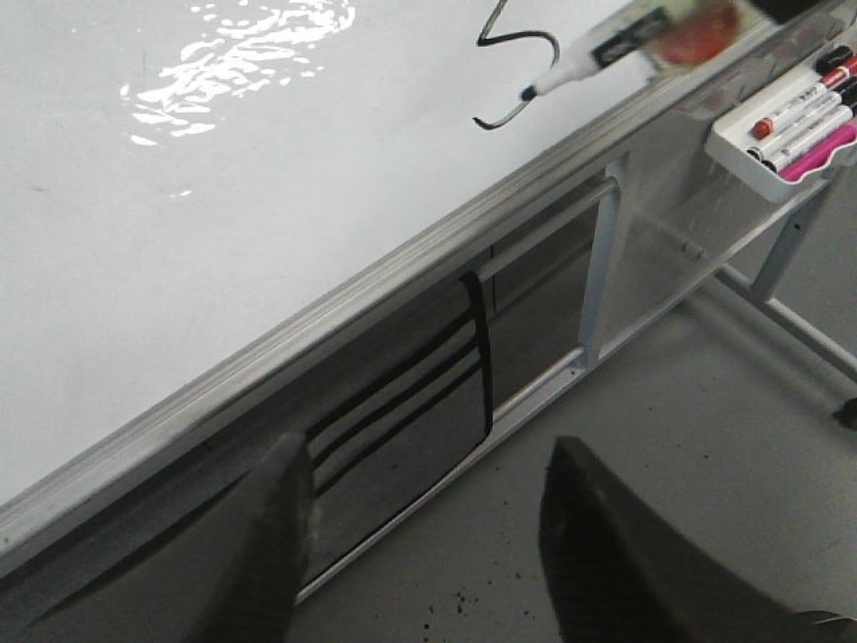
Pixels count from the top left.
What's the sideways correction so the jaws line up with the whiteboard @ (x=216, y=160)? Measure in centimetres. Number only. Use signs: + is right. -9.0
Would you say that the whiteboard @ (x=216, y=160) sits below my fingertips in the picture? no
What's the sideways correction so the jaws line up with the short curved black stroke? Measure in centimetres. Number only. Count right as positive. +3.1
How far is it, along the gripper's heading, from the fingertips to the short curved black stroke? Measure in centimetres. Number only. 25.9
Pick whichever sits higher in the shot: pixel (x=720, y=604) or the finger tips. the finger tips
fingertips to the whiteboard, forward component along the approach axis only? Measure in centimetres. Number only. 19.7
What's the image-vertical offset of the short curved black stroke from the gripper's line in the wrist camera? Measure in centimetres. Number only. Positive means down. -7.4
